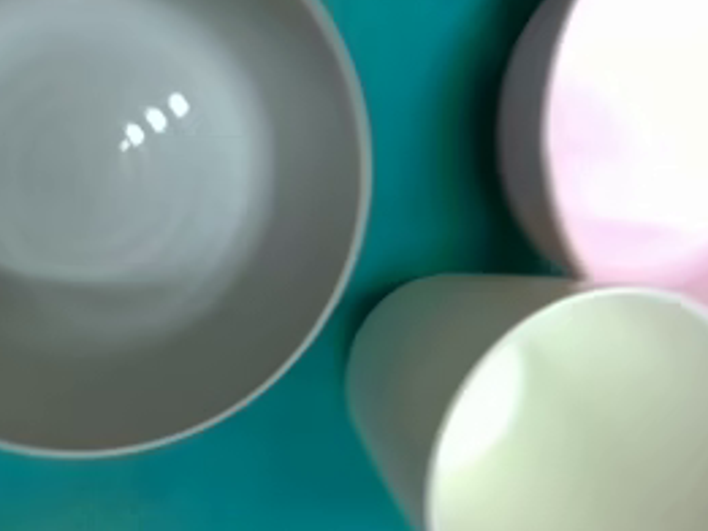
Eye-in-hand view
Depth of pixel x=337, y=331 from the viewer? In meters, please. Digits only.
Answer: 0.245
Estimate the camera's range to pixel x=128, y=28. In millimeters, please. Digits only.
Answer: 213
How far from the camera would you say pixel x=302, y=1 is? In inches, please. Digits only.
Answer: 7.2
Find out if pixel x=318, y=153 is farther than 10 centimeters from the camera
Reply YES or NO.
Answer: YES
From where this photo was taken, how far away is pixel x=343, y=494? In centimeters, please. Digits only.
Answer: 25.3
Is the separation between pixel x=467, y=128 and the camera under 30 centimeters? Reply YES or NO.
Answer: YES
